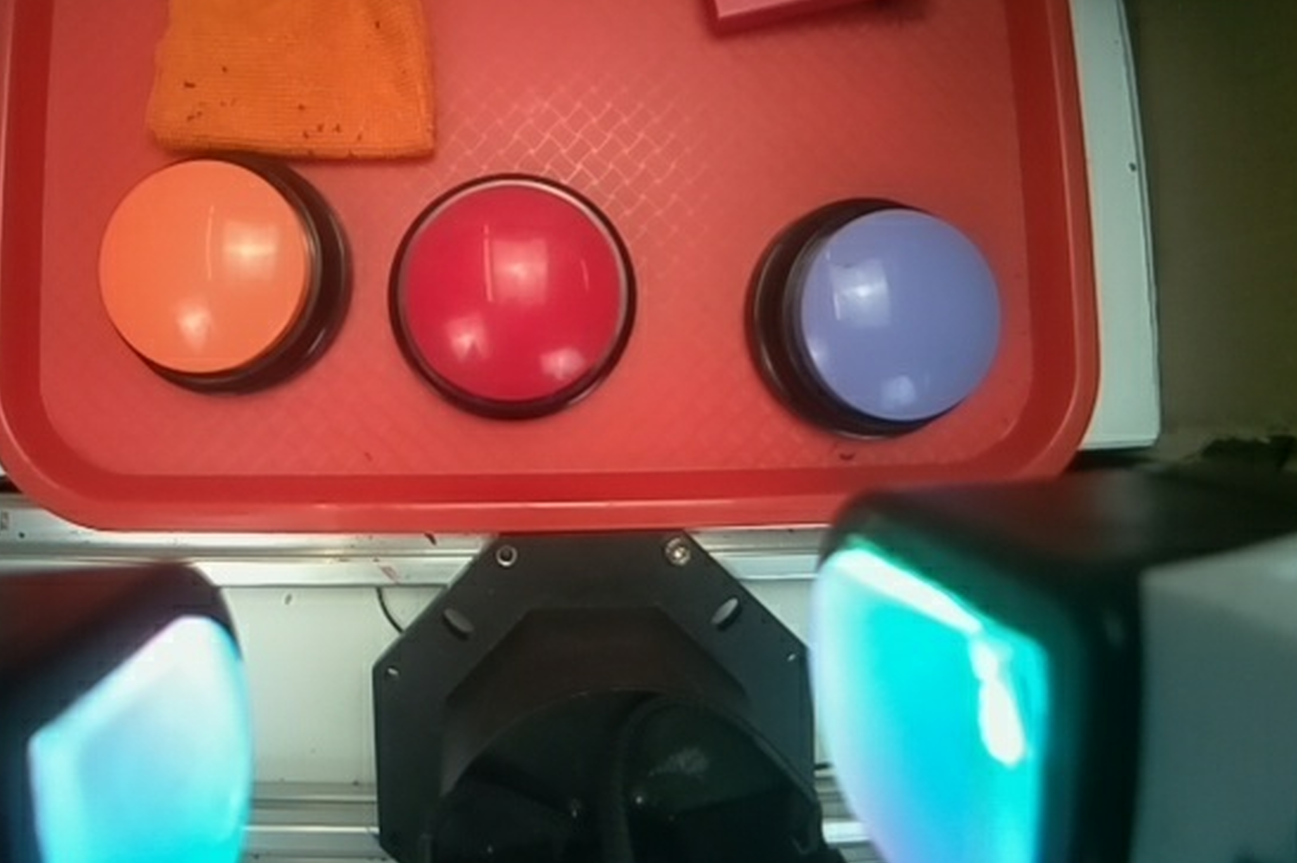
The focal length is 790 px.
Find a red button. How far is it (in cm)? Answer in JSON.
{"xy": [513, 290], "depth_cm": 26.0}
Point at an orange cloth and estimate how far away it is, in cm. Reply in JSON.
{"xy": [295, 15], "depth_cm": 29.3}
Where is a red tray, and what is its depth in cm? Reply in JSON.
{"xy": [546, 463], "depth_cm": 29.4}
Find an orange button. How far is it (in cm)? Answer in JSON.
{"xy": [214, 266], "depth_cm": 26.1}
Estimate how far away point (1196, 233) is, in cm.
28.6
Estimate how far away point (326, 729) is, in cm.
29.3
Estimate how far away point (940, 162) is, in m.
0.301
